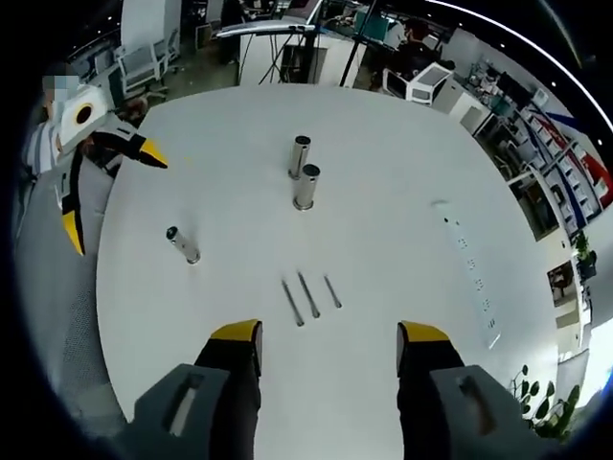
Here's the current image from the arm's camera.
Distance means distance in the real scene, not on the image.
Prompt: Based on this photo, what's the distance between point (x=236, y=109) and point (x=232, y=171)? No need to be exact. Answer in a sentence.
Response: The distance of point (x=236, y=109) from point (x=232, y=171) is about 19 centimetres.

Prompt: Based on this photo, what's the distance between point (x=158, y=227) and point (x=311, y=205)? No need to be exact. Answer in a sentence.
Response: The distance of point (x=158, y=227) from point (x=311, y=205) is about 21 centimetres.

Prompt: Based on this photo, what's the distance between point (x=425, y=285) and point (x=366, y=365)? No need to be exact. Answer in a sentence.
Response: The distance of point (x=425, y=285) from point (x=366, y=365) is about 14 centimetres.

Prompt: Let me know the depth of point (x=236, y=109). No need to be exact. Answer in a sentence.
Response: From the viewpoint of this photo, point (x=236, y=109) is 34 centimetres away.

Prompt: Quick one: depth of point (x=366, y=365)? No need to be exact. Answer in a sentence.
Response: Looking through the camera, point (x=366, y=365) is about 19 centimetres away.

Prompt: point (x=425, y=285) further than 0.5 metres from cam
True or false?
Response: False

